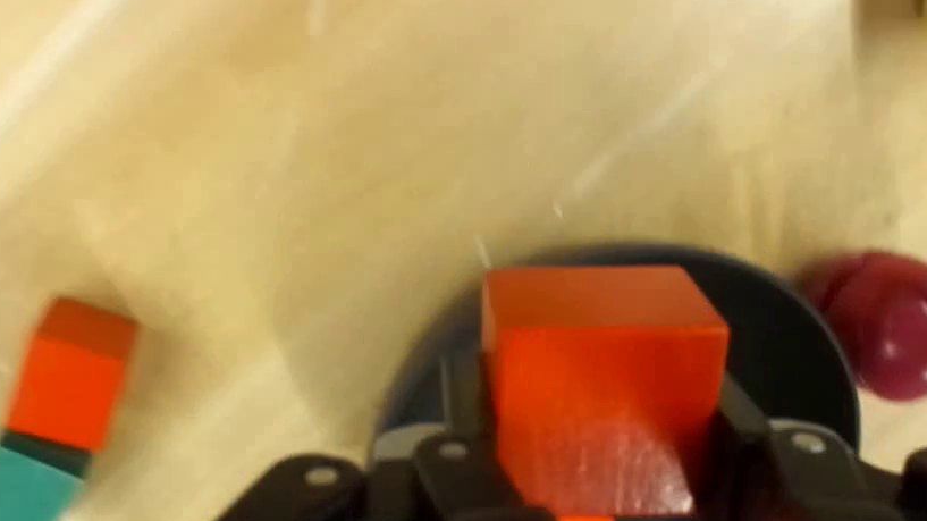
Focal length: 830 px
**Between the red block near 74,369 and the image centre, which has the smaller pixel x-coordinate, the centre or the object? Format: JSON**
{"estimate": "the object"}

**From the viewpoint of someone looking out from the camera, is the green block near 24,492 on their right or left? Format: JSON**
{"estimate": "left"}

